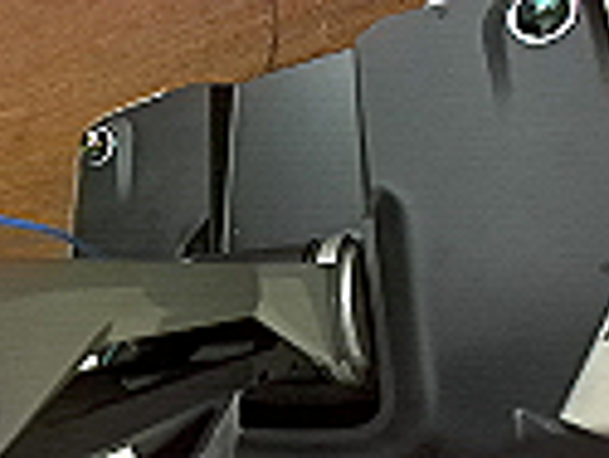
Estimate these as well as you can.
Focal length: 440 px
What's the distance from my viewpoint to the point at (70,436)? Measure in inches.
7 inches
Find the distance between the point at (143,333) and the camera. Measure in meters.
0.19 meters
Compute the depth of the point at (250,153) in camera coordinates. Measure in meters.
0.54 meters
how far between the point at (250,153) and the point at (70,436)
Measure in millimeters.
413 millimeters
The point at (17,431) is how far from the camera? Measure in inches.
5 inches
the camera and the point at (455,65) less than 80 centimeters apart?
Yes
